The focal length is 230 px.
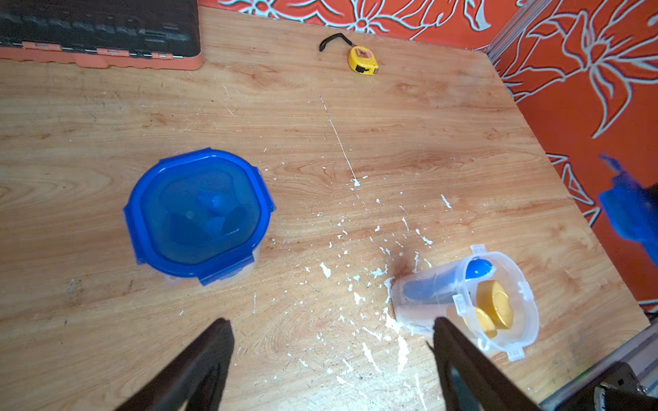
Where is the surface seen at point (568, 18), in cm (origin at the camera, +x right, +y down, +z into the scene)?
(58.5, -42.1, 57.1)

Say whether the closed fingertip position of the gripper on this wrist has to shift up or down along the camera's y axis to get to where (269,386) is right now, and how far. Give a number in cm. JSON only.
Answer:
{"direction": "down", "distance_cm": 13.6}

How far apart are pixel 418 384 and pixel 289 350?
0.548ft

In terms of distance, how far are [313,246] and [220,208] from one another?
17.4 centimetres

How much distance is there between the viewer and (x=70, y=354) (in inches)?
8.29

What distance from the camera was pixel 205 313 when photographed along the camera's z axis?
0.825 ft

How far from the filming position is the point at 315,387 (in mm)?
255

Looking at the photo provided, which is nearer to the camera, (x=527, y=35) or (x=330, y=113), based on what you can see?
(x=330, y=113)

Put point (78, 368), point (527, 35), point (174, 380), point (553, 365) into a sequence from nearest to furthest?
1. point (174, 380)
2. point (78, 368)
3. point (553, 365)
4. point (527, 35)

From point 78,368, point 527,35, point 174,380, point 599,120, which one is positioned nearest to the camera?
point 174,380

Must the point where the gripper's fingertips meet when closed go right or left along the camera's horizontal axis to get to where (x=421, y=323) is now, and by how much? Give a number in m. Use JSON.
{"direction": "right", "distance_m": 0.102}

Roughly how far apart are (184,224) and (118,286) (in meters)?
0.171

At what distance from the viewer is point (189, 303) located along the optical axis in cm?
25.0

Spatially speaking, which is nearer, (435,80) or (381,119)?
(381,119)

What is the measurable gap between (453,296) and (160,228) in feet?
0.751

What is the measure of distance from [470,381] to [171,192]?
179mm

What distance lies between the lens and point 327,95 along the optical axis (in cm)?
43.3

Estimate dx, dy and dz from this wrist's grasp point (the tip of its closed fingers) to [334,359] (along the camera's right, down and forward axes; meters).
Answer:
(0.002, 0.126, 0.176)

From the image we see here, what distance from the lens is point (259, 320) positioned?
26.4cm

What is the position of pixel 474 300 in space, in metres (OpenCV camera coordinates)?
(0.147, 0.099, 0.240)

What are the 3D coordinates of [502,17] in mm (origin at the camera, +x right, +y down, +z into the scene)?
(471, -472, 640)

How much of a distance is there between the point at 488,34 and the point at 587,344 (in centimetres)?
74.2

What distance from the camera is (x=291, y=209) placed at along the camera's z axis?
1.073ft

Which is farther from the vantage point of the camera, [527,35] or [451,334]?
[527,35]

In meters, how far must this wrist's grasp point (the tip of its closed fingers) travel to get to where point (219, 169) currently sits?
0.131

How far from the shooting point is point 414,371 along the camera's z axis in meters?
0.291

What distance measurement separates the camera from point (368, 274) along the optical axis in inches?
12.70
